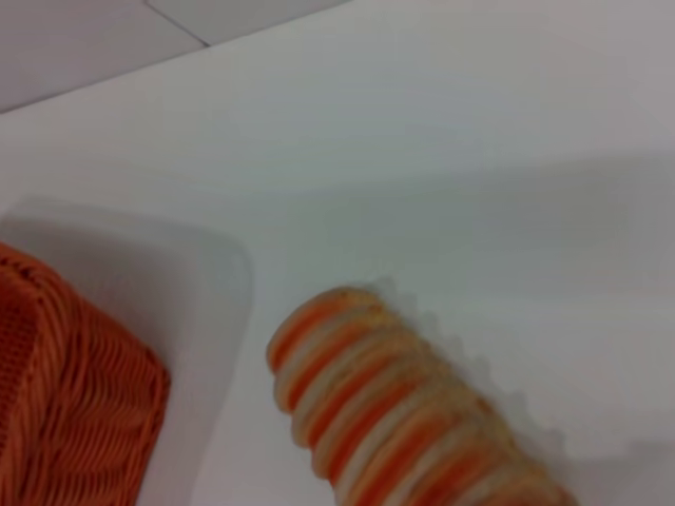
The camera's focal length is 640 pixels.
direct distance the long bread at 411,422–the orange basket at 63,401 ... 0.143 meters
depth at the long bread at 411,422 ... 0.218 meters
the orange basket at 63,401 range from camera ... 0.261 meters
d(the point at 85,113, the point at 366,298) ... 0.313 meters
